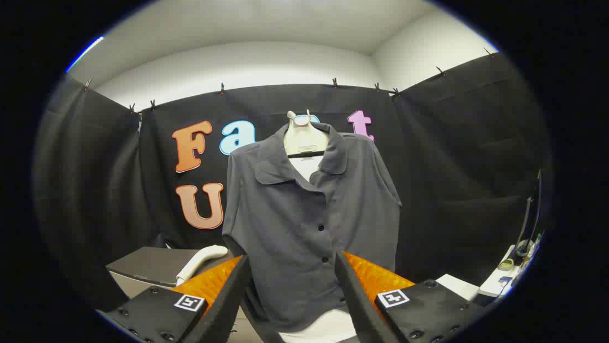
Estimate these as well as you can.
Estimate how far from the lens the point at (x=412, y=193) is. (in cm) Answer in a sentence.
From where the picture was taken, the point at (x=412, y=193) is about 118cm away.
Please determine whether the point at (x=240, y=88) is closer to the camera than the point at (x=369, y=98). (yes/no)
Yes
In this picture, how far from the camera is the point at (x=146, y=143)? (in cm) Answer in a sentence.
The point at (x=146, y=143) lies at roughly 81cm from the camera.
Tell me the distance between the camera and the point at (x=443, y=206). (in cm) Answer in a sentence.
From where the picture was taken, the point at (x=443, y=206) is about 92cm away.
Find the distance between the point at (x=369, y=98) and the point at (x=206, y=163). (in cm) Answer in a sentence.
From the point at (x=369, y=98) to the point at (x=206, y=163) it is 129cm.
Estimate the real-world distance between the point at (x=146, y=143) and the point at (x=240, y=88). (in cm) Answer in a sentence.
In the real scene, the point at (x=146, y=143) and the point at (x=240, y=88) are separated by 80cm, point to point.
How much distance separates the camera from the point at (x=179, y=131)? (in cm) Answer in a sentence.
From where the picture was taken, the point at (x=179, y=131) is about 92cm away.
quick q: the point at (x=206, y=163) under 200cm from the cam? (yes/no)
Yes
